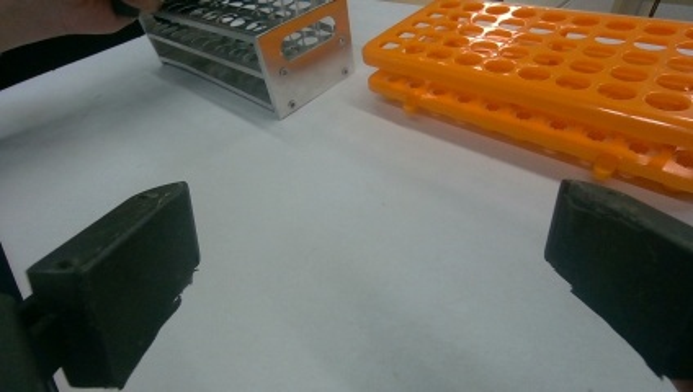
Prompt: Tell me how far into the scene pixel (129, 183) sits, measured from the camera.
Response: 11.1 inches

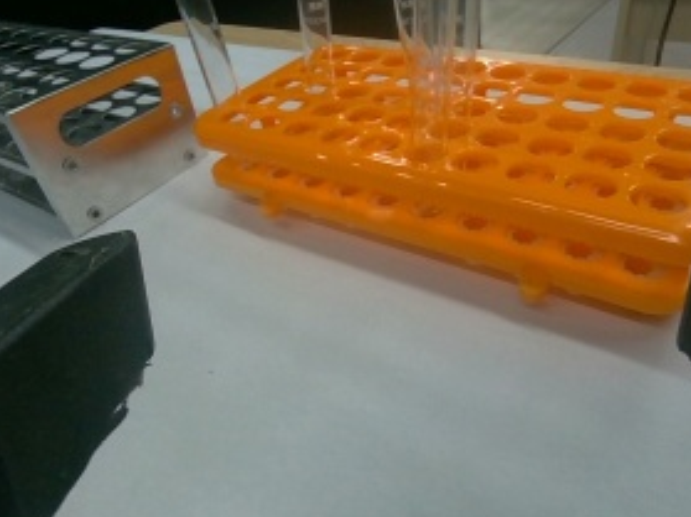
Prompt: Tell me how far into the scene pixel (662, 280) sits, measured from the camera.
Response: 7.2 inches

